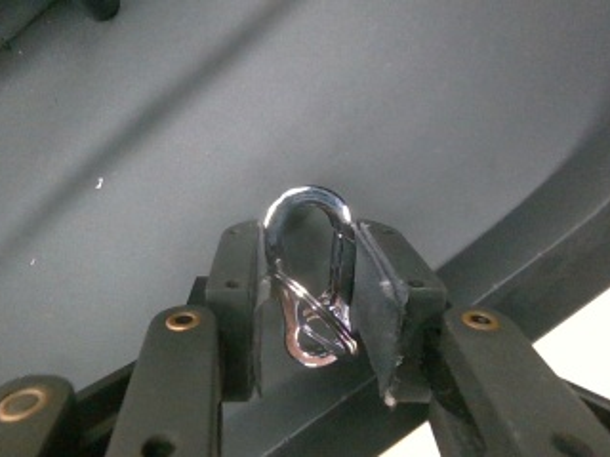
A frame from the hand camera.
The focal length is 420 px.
The depth of the spot at (511, 132) is 130 millimeters.
The distance between the lens and the black tray at (101, 143) is 121 millimeters.
The spot at (586, 305) has a depth from the camera of 106 millimeters.
